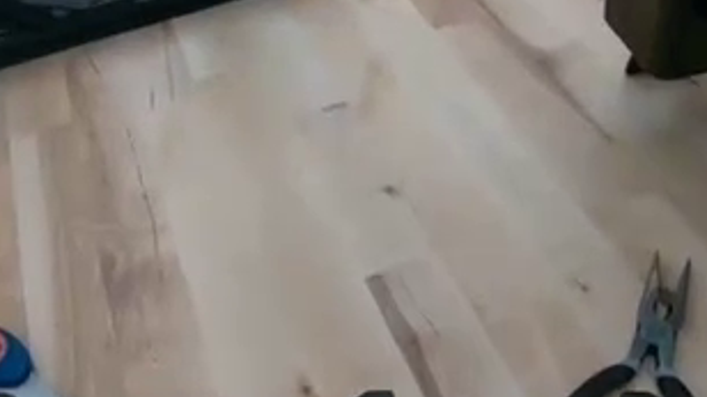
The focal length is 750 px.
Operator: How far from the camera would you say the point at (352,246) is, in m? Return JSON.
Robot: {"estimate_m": 0.423}
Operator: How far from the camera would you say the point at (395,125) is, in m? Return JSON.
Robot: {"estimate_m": 0.496}
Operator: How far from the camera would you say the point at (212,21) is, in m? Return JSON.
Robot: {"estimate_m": 0.624}
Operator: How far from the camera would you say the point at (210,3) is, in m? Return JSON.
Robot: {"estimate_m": 0.636}
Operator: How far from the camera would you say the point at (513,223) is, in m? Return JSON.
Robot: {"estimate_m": 0.417}
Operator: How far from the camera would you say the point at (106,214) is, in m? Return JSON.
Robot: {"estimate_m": 0.474}
